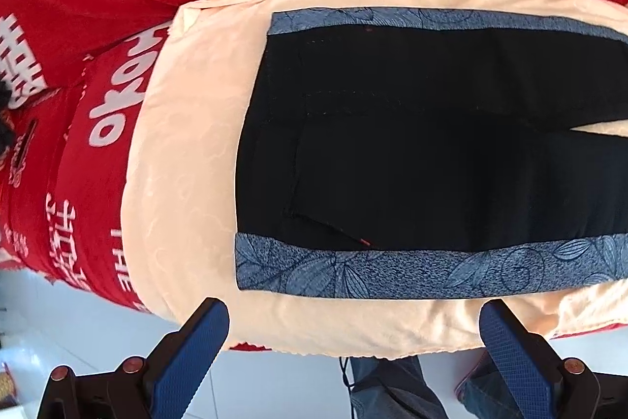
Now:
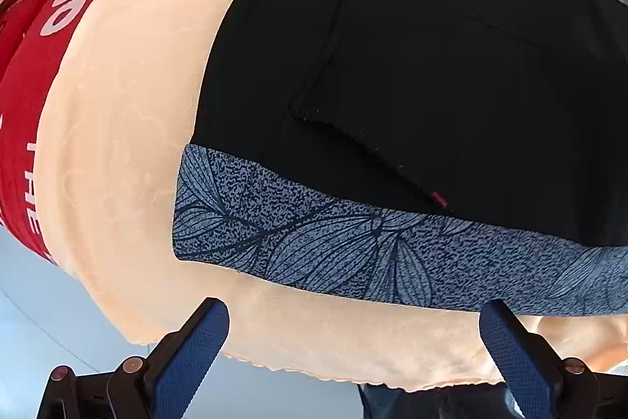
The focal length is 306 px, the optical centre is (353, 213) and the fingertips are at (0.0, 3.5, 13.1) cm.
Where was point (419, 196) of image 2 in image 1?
[355, 241]
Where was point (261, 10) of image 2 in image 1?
[258, 147]
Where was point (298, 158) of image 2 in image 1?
[291, 233]
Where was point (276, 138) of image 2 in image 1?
[279, 225]
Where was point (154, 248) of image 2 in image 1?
[226, 287]
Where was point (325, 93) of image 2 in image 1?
[299, 198]
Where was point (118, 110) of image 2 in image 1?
[186, 211]
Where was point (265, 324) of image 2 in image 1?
[294, 321]
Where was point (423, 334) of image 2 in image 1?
[381, 316]
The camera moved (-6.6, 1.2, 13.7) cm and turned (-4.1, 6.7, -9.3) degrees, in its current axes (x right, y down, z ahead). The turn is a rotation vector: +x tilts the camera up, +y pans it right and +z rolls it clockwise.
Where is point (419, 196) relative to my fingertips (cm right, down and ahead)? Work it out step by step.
Same point in image 1: (355, 241)
Lens distortion: small
Corrected for the turn = (355, 241) rotated by (4.1, -6.7, 9.3) degrees = (316, 216)
Shift in x = 316 - 419 = -103 px
Pixels from centre = 316 - 353 = -37 px
Depth = (focal length × move right - pixels from centre × move ahead) / shift = (306 × (-6.6) - (-37) × 13.7) / (-103) = (-2019.6 - (-506.9)) / (-103) = -1512.7 / (-103) = 14.7 cm
Right of the camera = (x - centre x) × depth / focal length = (419 - 353) × 14.7 / 306 = 3.2 cm
Down from the camera = (y - centre y) × depth / focal length = (196 - 213) × 14.7 / 306 = -0.8 cm
From the fingertips = (right, down, depth) - fingertips = (3.2, -0.8, 14.7) - (0.0, 3.5, 13.1) = (3.2, -4.3, 1.6) cm
Would the fingertips close on that exact spot? no
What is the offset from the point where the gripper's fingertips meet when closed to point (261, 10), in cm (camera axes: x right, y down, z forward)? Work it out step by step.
Same point in image 1: (258, 147)
Lens distortion: too large to triangulate
Depth ≈ 14.7 cm
Right of the camera ≈ -5.6 cm
Down from the camera ≈ -12.2 cm
From the fingertips = (right, down, depth) - fingertips = (-5.6, -12.2, 14.7) - (0.0, 3.5, 13.1) = (-5.6, -15.7, 1.6) cm
Would the fingertips close on that exact spot? no
